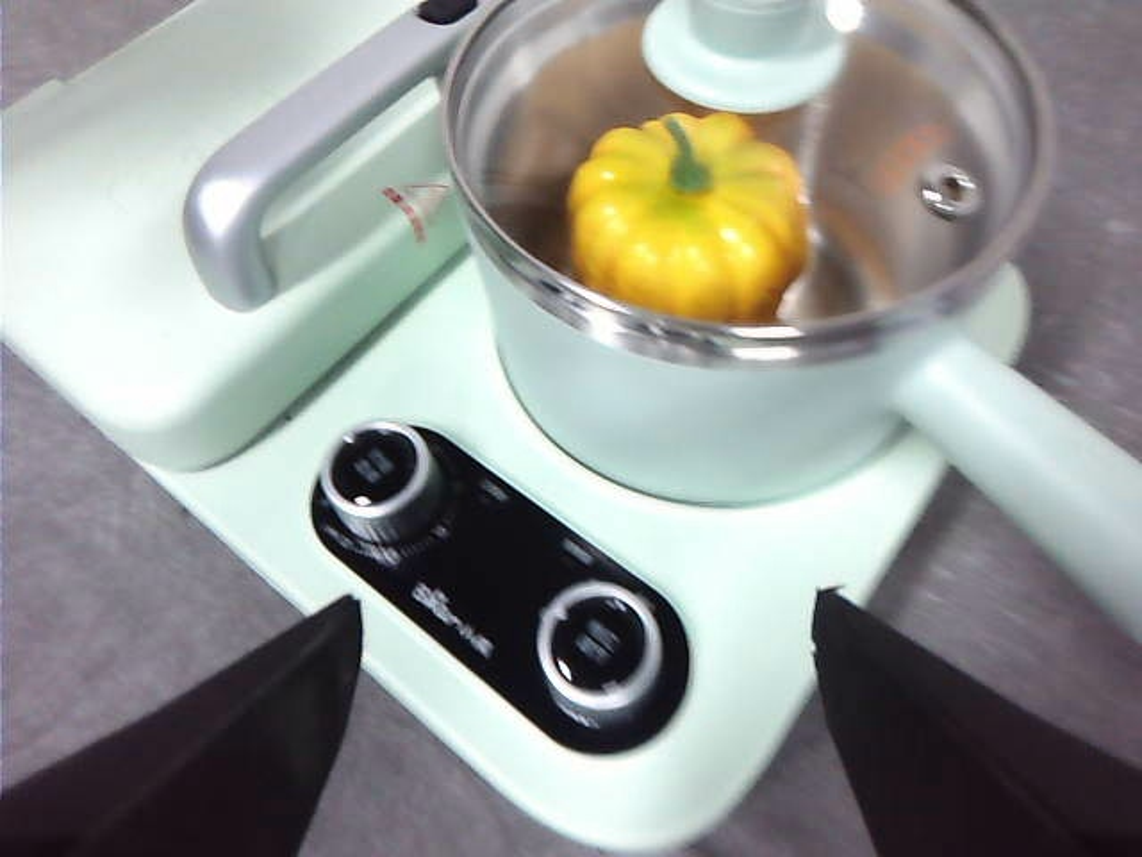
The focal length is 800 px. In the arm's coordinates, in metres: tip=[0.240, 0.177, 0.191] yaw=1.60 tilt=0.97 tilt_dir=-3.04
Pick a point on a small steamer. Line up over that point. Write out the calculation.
Small steamer: at (712, 402)
Where the gripper would land: (626, 773)
Offset right in the image: about 0.026 m
Offset up in the image: about 0.073 m
Image right, in the arm's axes = (cos(yaw), sin(yaw)) = (cos(1.60), sin(1.60)) = (-0.029, 1.000)
Image up, in the arm's axes = (-sin(yaw), cos(yaw)) = (-1.000, -0.029)
Move = offset right * image right + offset up * image up = 0.026 * (-0.029, 1.000) + 0.073 * (-1.000, -0.029) = (-0.074, 0.024) m
Goal = tip + move = (0.240, 0.177) + (-0.074, 0.024) = (0.166, 0.201) m
Length of the move = sqrt((-0.074)^2 + 0.024^2) = 0.078 m
Lined up to begin with (within 0.02 m)? 0.078 >= 0.02, so no
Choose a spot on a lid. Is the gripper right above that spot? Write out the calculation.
Lid: at (750, 54)
Where the gripper would land: (626, 773)
Offset right in the image: about 0.038 m
Offset up in the image: about 0.137 m
Image right, in the arm's axes = (cos(yaw), sin(yaw)) = (cos(1.60), sin(1.60)) = (-0.029, 1.000)
Image up, in the arm's axes = (-sin(yaw), cos(yaw)) = (-1.000, -0.029)
Move = offset right * image right + offset up * image up = 0.038 * (-0.029, 1.000) + 0.137 * (-1.000, -0.029) = (-0.138, 0.034) m
Goal = tip + move = (0.240, 0.177) + (-0.138, 0.034) = (0.102, 0.211) m
Length of the move = sqrt((-0.138)^2 + 0.034^2) = 0.142 m
Lined up (within 0.02 m)? 0.142 >= 0.02, so no
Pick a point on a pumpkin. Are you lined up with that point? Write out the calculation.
Pumpkin: at (687, 215)
Where the gripper would land: (626, 773)
Offset right in the image: about 0.025 m
Offset up in the image: about 0.150 m
Image right, in the arm's axes = (cos(yaw), sin(yaw)) = (cos(1.60), sin(1.60)) = (-0.029, 1.000)
Image up, in the arm's axes = (-sin(yaw), cos(yaw)) = (-1.000, -0.029)
Move = offset right * image right + offset up * image up = 0.025 * (-0.029, 1.000) + 0.150 * (-1.000, -0.029) = (-0.151, 0.021) m
Goal = tip + move = (0.240, 0.177) + (-0.151, 0.021) = (0.089, 0.198) m
Length of the move = sqrt((-0.151)^2 + 0.021^2) = 0.152 m
Lined up (within 0.02 m)? 0.152 >= 0.02, so no
